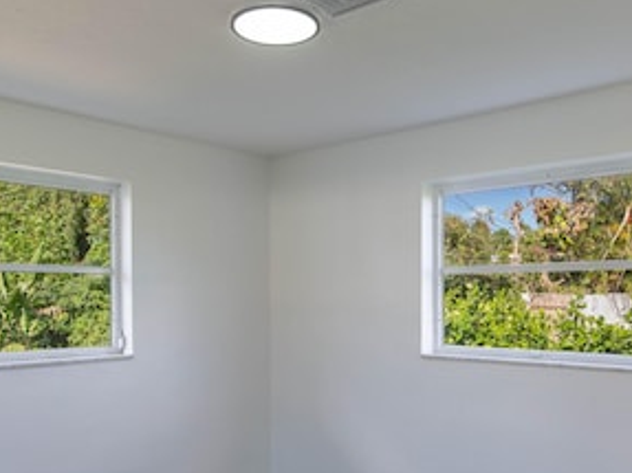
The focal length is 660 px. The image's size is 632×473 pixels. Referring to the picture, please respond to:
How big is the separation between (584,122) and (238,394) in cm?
256

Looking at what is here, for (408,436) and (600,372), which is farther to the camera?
(408,436)

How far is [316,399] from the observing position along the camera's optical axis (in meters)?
4.05

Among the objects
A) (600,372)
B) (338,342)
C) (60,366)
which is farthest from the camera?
(338,342)

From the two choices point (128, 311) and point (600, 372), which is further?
point (128, 311)

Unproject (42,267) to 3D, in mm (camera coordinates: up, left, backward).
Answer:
(-174, 1389, -3451)

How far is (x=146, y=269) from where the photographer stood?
12.2ft

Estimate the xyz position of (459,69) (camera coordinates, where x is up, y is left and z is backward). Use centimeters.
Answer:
(67, -59, -276)

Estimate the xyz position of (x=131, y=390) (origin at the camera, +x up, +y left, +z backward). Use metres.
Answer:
(-0.86, 1.01, -3.61)

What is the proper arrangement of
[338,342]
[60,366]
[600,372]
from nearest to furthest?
[600,372] < [60,366] < [338,342]

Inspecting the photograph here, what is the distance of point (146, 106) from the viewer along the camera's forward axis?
11.0ft

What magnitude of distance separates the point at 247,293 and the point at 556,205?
1987mm

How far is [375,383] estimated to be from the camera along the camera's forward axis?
3.74 meters

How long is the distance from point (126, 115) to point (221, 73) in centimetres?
87

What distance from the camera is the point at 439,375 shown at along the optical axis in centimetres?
344

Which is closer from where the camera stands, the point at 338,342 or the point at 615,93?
the point at 615,93

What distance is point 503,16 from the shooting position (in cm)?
227

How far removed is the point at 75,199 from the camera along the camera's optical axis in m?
3.63

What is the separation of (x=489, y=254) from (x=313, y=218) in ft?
3.89

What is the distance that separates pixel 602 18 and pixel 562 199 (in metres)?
1.14

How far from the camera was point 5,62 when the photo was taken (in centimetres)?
276

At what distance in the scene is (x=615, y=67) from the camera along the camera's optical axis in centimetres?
271

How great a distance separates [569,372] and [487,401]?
0.46 m
